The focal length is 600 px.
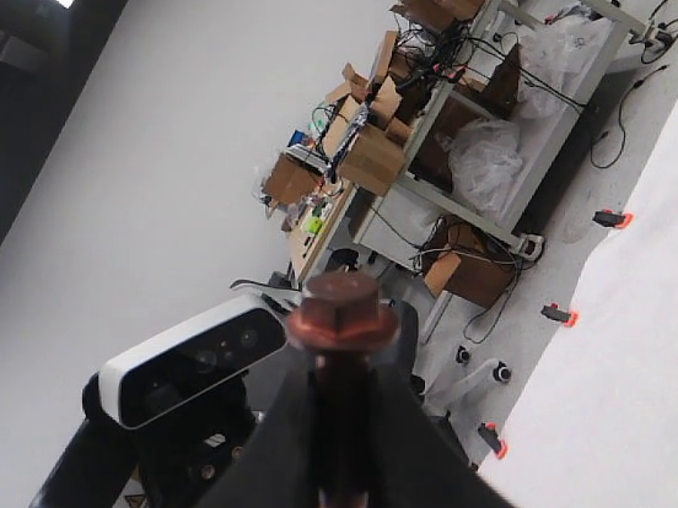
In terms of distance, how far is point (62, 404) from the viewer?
146.71 inches

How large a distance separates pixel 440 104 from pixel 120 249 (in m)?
2.323

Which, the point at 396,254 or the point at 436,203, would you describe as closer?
the point at 436,203

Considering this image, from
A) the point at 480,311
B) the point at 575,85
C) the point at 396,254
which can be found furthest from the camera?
the point at 396,254

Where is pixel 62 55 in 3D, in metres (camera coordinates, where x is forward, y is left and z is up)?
(3.630, 1.704, 1.221)

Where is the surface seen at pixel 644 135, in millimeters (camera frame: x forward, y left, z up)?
(2053, -1040, 405)

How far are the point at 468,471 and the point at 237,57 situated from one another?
376.7 cm

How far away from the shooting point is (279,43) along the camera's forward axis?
358.6cm

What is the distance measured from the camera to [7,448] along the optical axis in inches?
147.01

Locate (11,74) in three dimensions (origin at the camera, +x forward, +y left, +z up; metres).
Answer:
(3.582, 1.984, 1.091)

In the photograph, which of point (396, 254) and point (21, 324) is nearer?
point (396, 254)

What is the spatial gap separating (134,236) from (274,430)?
377.6 centimetres

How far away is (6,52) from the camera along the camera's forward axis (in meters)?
3.452

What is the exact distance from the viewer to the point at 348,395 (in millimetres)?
104

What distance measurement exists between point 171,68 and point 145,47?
0.654ft

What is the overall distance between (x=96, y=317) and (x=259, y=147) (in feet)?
4.722

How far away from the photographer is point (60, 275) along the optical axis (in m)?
3.658

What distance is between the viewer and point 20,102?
3629 millimetres

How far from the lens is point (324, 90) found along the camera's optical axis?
363.2 centimetres

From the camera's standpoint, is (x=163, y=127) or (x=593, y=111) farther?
(x=163, y=127)

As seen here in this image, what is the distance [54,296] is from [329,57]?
2.224m

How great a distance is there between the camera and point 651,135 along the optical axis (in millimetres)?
2006

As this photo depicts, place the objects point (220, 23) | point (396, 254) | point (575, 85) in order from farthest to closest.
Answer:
point (220, 23)
point (396, 254)
point (575, 85)
